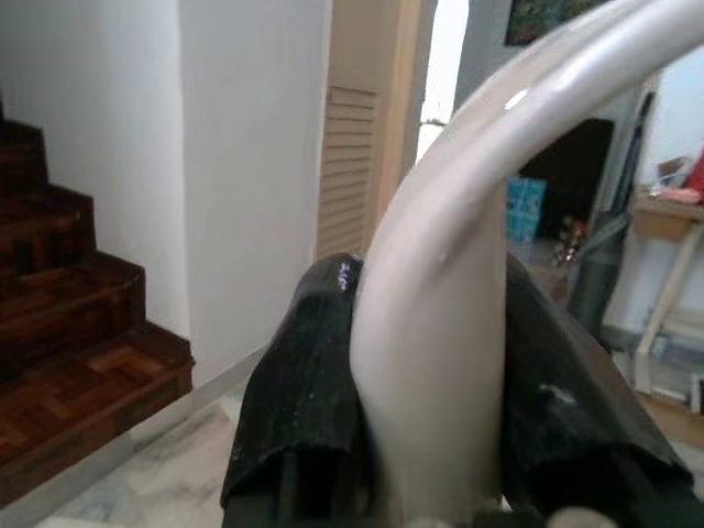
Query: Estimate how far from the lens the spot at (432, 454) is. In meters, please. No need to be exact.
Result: 0.06 m
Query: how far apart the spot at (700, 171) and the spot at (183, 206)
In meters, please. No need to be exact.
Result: 1.50 m
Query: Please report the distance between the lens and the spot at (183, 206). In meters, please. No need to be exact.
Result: 1.05 m
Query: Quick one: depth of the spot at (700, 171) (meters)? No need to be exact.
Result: 1.36 m
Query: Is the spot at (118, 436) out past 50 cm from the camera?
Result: Yes
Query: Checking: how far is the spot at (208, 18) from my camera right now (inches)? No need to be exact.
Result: 39 in
